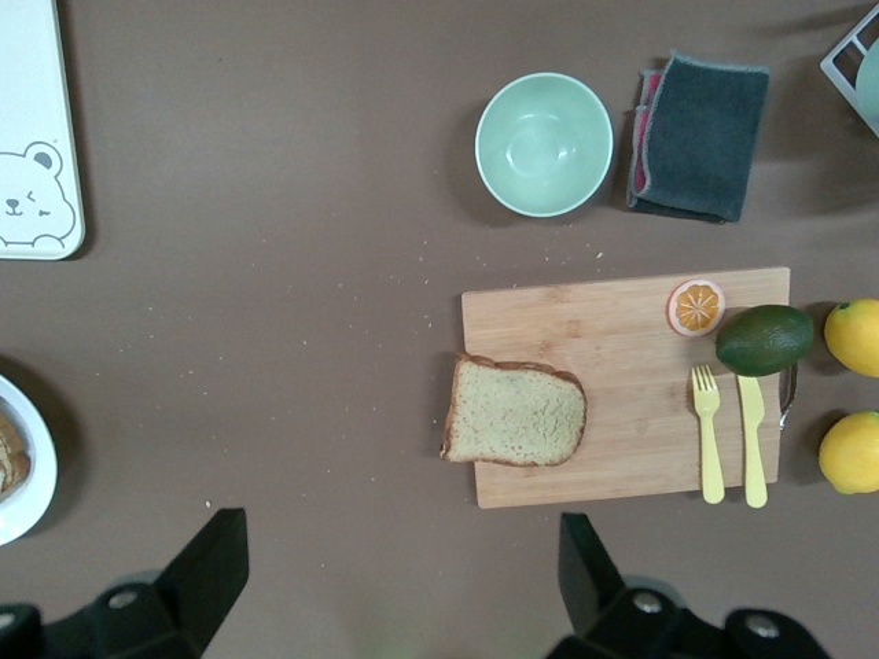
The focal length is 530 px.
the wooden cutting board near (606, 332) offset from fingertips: right: 7 in; up: 1 in; forward: 15 in
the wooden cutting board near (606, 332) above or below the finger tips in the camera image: above
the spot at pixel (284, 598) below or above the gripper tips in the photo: below
